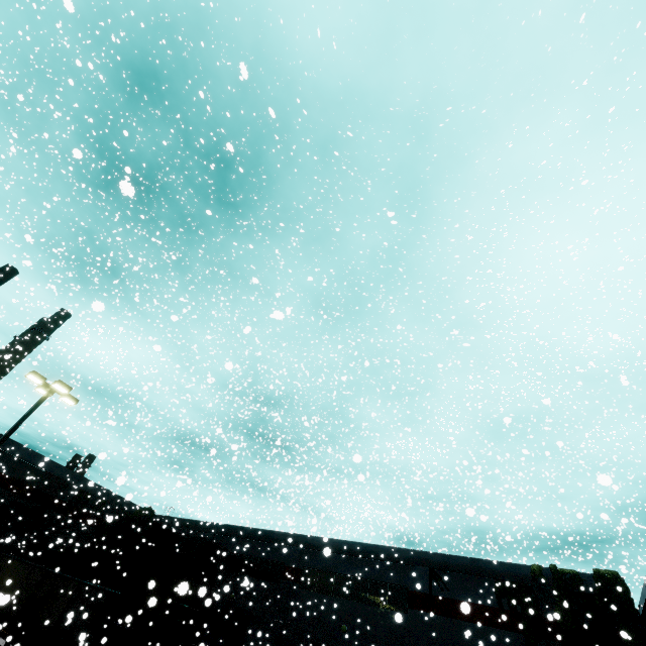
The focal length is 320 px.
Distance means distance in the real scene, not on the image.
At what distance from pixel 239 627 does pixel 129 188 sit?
1402 inches

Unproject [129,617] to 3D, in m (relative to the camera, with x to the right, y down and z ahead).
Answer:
(-5.79, 8.81, 9.67)

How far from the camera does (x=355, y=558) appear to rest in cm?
2591

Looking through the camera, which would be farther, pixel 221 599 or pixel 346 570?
pixel 221 599

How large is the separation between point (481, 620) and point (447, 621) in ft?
6.93

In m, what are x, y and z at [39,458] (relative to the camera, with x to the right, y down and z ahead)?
(-27.45, 13.16, 31.31)

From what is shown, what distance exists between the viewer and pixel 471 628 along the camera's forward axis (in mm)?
20078

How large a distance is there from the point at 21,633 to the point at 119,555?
6620 mm

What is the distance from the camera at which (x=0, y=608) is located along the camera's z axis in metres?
18.7

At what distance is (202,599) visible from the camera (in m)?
21.8

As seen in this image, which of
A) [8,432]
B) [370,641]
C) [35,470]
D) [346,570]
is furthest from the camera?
[35,470]

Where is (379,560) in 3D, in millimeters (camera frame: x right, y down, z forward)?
(4344, 18433, 25047)

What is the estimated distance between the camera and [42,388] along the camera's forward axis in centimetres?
1591

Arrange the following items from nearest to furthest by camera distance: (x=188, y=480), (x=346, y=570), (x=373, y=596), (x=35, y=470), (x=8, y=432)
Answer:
(x=188, y=480)
(x=8, y=432)
(x=373, y=596)
(x=346, y=570)
(x=35, y=470)

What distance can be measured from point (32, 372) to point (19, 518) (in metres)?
22.3

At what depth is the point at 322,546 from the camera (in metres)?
27.6

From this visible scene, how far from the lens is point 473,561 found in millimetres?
22156

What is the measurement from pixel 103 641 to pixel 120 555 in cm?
1464

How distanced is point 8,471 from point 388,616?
114 ft

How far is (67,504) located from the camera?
3256cm

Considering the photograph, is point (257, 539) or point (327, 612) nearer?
point (327, 612)

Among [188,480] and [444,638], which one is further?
[444,638]

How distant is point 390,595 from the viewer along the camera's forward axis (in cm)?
2330
